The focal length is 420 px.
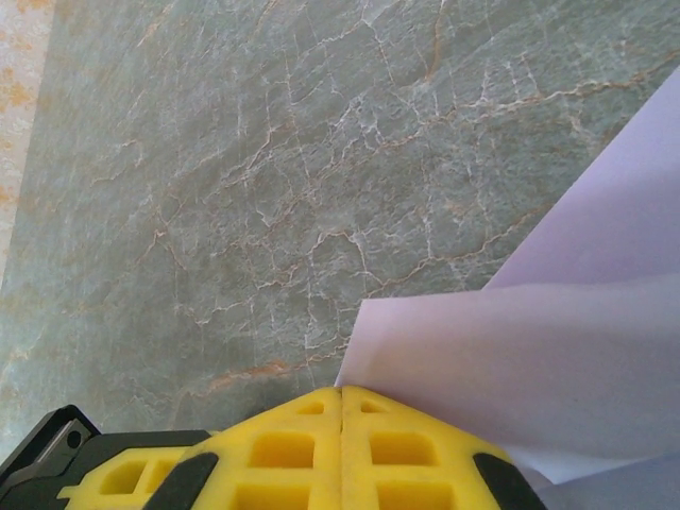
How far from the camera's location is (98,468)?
118 millimetres

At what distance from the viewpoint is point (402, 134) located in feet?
0.42

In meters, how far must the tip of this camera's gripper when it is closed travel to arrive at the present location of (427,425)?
0.03

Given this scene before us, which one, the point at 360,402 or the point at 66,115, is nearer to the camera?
the point at 360,402

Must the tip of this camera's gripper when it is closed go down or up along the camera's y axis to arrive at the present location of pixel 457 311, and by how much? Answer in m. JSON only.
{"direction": "up", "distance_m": 0.024}

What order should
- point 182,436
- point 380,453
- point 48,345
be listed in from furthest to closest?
point 48,345 > point 182,436 > point 380,453

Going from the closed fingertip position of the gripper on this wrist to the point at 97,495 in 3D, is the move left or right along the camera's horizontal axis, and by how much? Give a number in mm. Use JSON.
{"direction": "left", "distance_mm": 66}

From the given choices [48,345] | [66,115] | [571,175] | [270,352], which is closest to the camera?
[571,175]

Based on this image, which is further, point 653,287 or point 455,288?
point 455,288

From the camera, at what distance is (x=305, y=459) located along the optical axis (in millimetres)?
73

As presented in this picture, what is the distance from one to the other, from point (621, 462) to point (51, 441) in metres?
0.17

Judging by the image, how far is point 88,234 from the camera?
32.2 cm

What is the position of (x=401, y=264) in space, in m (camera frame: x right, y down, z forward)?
(0.017, 0.004, 0.122)

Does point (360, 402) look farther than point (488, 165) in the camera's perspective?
No

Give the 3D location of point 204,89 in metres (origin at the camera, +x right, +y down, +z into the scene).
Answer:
(-0.076, -0.088, 0.225)

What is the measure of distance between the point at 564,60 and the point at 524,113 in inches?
0.57

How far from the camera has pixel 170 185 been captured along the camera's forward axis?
0.23m

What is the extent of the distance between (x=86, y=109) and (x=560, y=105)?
0.42 m

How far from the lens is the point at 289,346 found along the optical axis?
149mm

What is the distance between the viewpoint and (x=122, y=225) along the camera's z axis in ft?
0.90

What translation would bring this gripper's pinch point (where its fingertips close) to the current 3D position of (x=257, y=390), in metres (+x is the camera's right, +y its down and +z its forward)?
(-0.033, 0.018, 0.064)

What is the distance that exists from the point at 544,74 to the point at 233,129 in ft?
0.46

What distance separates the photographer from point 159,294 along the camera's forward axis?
0.735 ft

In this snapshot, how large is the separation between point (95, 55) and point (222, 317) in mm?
353

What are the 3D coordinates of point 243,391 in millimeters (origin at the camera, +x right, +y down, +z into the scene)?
(-40, 55, 163)

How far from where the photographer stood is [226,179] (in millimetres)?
194

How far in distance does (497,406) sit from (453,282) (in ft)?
0.12
